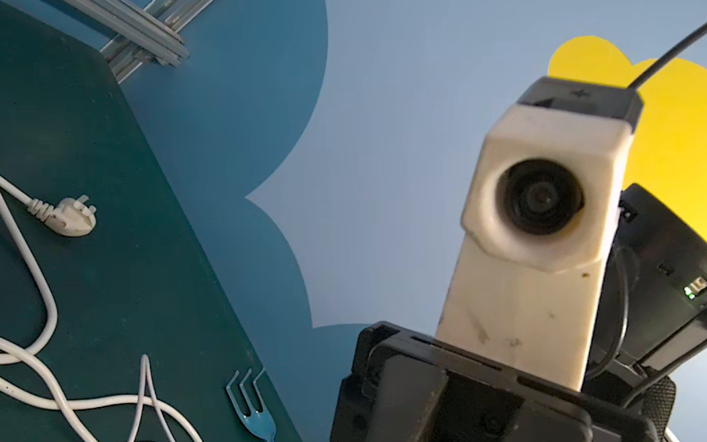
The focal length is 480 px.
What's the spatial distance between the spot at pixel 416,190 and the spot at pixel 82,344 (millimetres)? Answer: Around 437 millimetres.
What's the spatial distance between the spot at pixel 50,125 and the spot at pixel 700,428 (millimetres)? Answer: Around 833 millimetres.
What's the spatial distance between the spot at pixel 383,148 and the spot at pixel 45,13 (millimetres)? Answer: Around 431 millimetres.
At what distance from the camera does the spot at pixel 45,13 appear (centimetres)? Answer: Around 61.6 centimetres.
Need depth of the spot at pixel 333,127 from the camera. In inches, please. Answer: Around 27.5 inches.
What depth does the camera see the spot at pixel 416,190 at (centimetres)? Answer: Around 66.7 centimetres.
